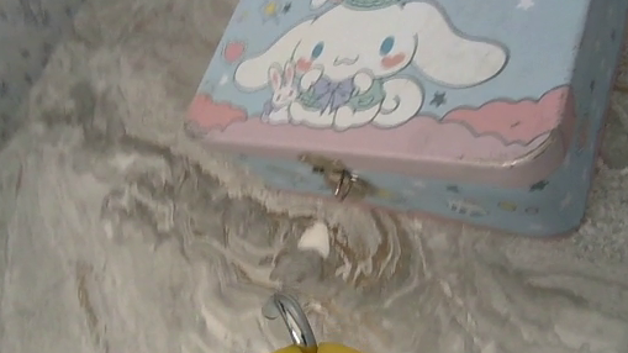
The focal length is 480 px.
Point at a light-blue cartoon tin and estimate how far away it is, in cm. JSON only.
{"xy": [417, 56], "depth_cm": 17.4}
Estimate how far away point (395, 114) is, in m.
0.169
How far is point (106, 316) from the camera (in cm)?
33.7
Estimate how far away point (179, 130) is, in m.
0.382
